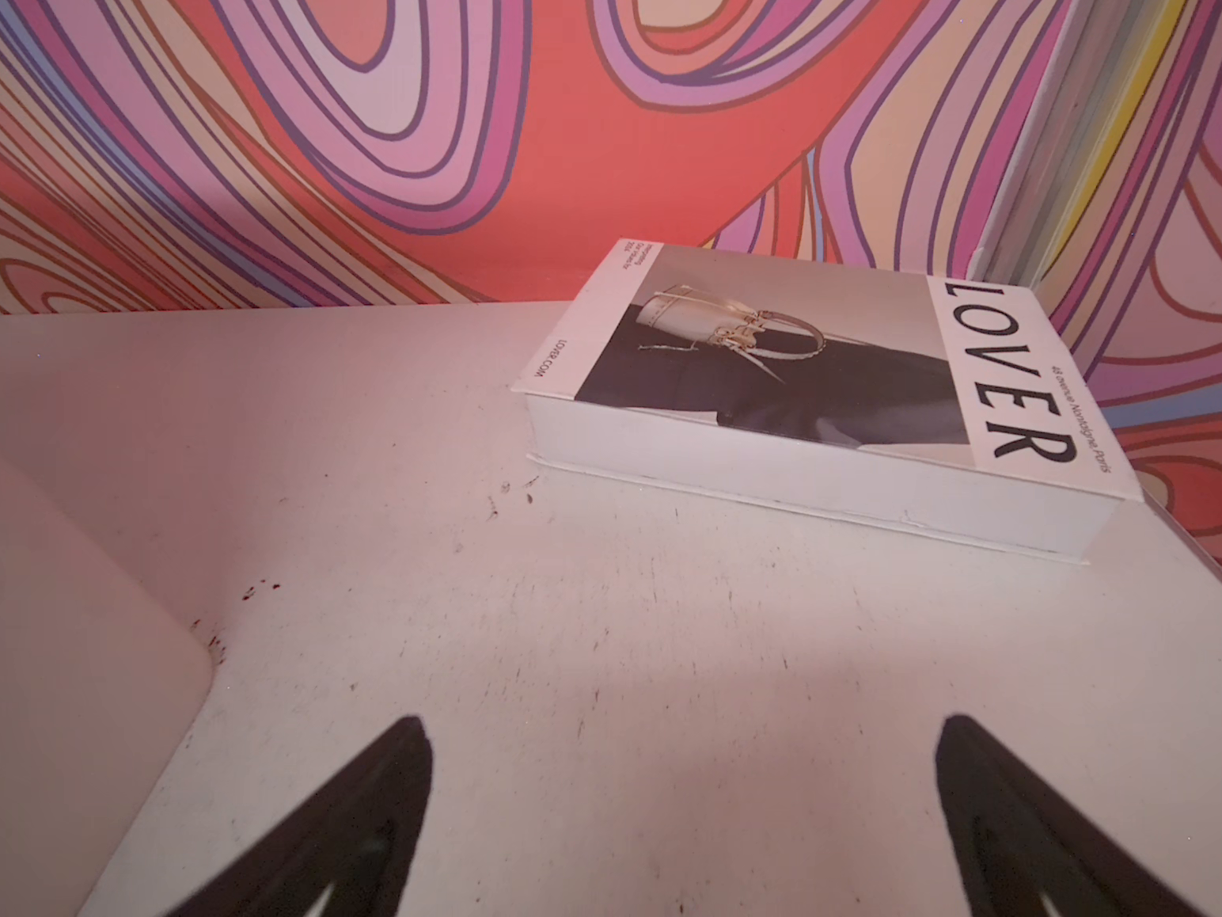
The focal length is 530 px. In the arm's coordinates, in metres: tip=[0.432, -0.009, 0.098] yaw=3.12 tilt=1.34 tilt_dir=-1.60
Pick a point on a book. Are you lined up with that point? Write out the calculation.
Book: at (854, 393)
Going straight down, the gripper lands at: (679, 889)
Error right in the image ≈ 0.077 m
Error up in the image ≈ 0.168 m
Image right, in the arm's axes = (cos(yaw), sin(yaw)) = (cos(3.12), sin(3.12)) = (-1.000, 0.022)
Image up, in the arm's axes = (-sin(yaw), cos(yaw)) = (-0.022, -1.000)
Move = error right × image right + error up × image up = 0.077 × (-1.000, 0.022) + 0.168 × (-0.022, -1.000) = (-0.081, -0.166) m
Target = tip + move = (0.432, -0.009) + (-0.081, -0.166) = (0.351, -0.175) m
Length of the move = √((-0.081)² + (-0.166)²) = 0.185 m
Lined up (within 0.02 m)? 0.185 ≥ 0.02, so no
